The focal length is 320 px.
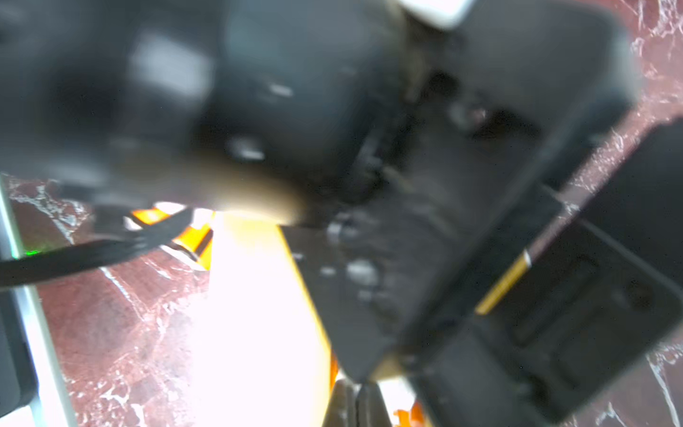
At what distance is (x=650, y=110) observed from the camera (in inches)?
9.27

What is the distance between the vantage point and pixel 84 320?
22.4 cm

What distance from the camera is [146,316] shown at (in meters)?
0.223

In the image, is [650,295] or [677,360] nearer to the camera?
[650,295]

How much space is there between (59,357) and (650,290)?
0.299 m

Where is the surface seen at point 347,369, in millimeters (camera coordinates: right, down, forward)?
(1, 28, 61)

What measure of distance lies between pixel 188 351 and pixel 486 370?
0.691 ft

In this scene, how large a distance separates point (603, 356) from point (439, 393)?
32mm

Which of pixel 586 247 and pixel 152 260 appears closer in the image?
pixel 586 247

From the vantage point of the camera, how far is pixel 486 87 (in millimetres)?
47

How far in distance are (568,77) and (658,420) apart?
281mm

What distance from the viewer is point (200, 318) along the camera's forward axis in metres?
0.221

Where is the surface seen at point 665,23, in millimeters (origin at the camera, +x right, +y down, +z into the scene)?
(267, -145, 248)

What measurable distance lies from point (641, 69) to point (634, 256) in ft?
0.968

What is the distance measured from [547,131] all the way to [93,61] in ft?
0.173

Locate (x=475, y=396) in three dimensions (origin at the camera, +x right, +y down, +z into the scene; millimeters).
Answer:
(27, 34, 62)

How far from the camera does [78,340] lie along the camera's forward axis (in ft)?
0.727

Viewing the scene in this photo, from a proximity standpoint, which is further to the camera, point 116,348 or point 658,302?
point 116,348

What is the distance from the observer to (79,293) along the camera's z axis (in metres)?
0.227

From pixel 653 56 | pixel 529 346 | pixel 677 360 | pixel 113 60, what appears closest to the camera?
pixel 113 60

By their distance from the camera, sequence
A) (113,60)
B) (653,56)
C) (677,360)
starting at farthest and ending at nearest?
(653,56)
(677,360)
(113,60)

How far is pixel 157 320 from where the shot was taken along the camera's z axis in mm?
222

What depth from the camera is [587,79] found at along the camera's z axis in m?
0.037
